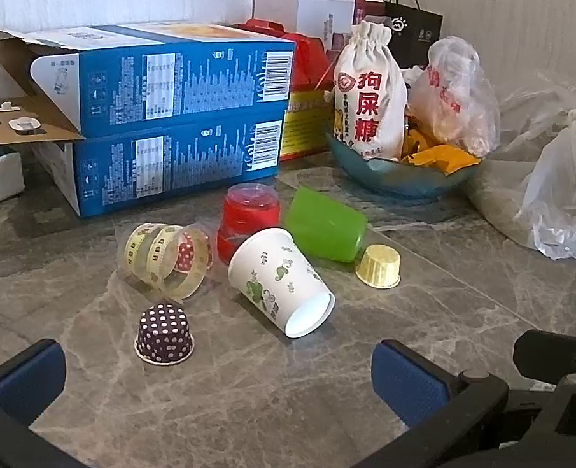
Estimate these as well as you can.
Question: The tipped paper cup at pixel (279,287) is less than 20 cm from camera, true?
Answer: No.

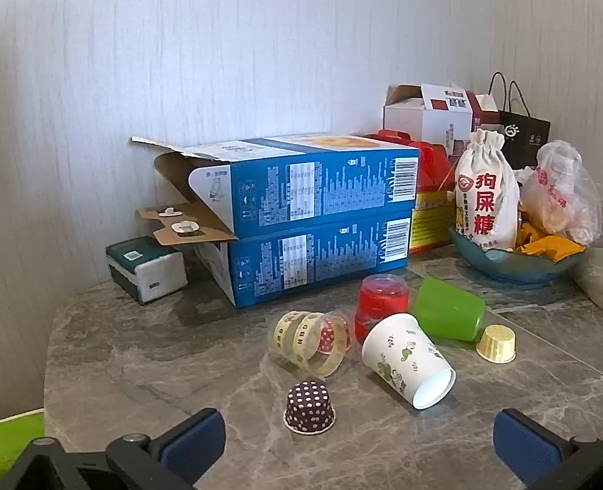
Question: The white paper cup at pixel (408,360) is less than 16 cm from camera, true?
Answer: No.

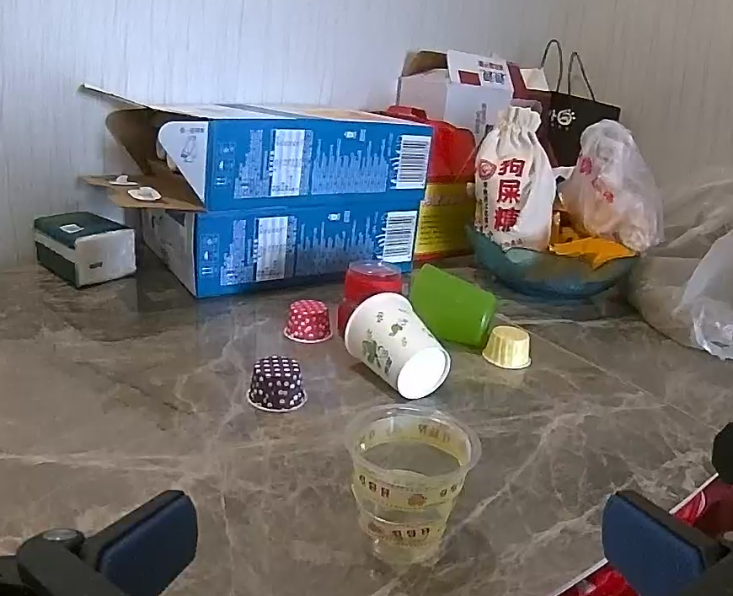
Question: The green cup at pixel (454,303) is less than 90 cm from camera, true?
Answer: Yes.

